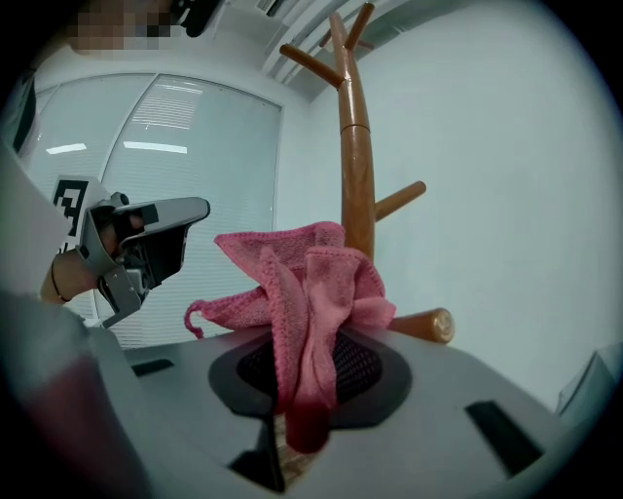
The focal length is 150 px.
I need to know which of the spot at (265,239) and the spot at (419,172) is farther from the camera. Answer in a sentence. Of the spot at (265,239) and the spot at (419,172), the camera is farther from the spot at (419,172).
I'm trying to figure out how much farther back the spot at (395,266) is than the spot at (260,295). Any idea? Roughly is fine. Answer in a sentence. The distance from the camera to the spot at (395,266) exceeds that to the spot at (260,295) by 49 cm.
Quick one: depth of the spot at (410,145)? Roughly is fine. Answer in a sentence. The camera is separated from the spot at (410,145) by 49 cm.
